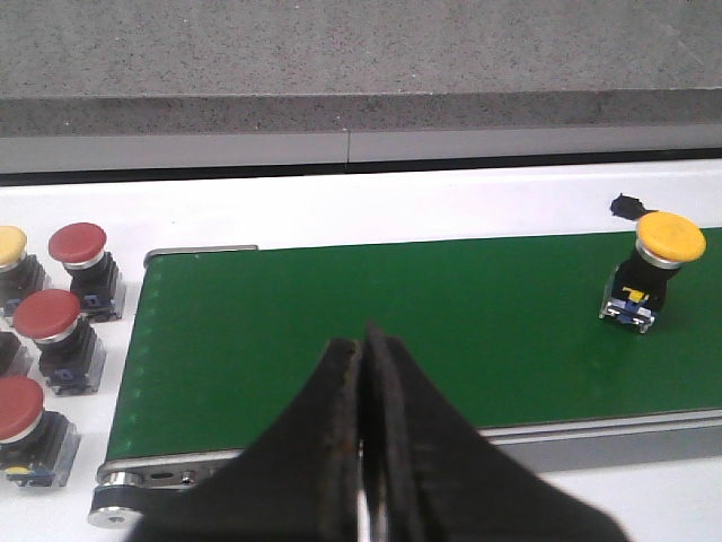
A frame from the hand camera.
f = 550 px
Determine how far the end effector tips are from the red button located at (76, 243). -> It measures 13.5 inches.
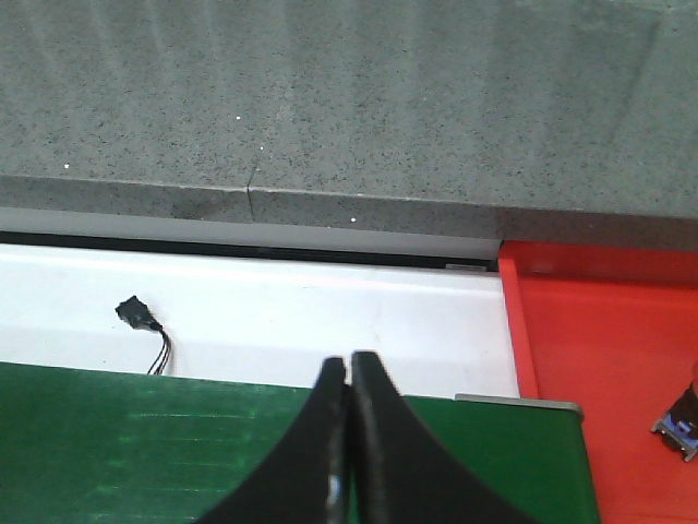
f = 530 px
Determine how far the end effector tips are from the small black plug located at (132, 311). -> It measures 15.9 inches.
